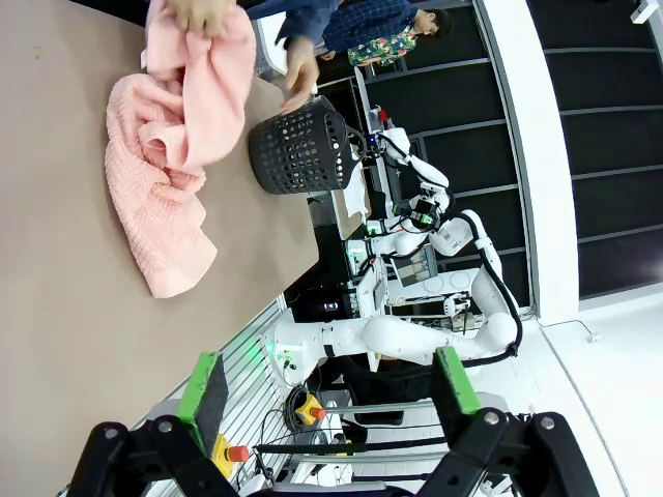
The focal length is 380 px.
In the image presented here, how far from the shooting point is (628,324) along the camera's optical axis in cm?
333.1

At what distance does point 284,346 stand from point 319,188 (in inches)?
19.44

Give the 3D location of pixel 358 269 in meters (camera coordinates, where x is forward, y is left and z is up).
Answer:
(2.242, -0.166, -0.092)

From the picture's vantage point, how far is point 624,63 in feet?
10.26

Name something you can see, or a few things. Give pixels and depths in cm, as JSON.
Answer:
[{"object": "towel", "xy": [166, 165], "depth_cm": 50.9}]

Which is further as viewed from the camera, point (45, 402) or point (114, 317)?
point (114, 317)

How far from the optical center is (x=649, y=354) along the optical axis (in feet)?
9.01

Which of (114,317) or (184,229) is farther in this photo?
(184,229)

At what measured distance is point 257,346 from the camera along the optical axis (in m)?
1.05

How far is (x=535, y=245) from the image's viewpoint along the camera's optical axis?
4.10 m

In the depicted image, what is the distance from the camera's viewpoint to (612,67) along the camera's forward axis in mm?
3201

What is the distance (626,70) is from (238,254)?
5.01 m

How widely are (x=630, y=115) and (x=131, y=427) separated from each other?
5250mm

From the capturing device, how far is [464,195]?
4.37 meters

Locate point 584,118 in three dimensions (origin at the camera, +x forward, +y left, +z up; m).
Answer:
(3.518, -2.994, 1.603)

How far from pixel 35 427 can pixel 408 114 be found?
459.1cm

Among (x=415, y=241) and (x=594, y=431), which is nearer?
(x=415, y=241)

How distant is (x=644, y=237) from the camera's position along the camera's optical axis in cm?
366.8
